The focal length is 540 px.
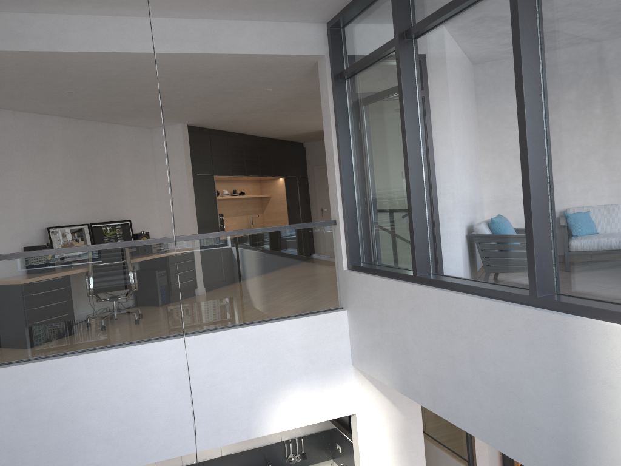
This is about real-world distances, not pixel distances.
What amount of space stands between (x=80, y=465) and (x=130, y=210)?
169 inches

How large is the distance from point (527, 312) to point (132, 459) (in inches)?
140

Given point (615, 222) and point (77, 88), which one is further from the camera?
point (77, 88)

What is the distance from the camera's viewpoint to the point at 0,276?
436 cm

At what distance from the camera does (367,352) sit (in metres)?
4.99

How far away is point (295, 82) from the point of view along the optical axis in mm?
6270

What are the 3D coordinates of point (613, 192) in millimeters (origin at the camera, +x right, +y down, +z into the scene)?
(1462, -198, 2596)

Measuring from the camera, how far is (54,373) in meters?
4.42

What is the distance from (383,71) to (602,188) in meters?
2.34

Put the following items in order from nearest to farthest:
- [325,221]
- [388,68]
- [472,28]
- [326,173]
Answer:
[472,28]
[388,68]
[325,221]
[326,173]

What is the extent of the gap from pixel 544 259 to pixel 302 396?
2971 mm

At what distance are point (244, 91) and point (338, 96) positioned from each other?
1715 millimetres

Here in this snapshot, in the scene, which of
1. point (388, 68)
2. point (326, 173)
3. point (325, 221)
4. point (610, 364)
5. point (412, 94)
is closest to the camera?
point (610, 364)

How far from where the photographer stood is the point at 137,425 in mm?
4659

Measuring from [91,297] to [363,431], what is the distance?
2929 millimetres

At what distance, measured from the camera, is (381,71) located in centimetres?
455

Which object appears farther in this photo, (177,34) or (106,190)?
(106,190)

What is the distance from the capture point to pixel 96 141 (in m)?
7.54

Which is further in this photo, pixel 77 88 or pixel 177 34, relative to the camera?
pixel 77 88

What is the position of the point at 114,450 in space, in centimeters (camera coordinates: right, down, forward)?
(-168, 186, 459)

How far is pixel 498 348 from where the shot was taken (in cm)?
325

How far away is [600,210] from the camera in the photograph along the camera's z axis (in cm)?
268

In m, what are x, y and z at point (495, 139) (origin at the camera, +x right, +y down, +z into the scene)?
(1.15, -0.58, 3.34)
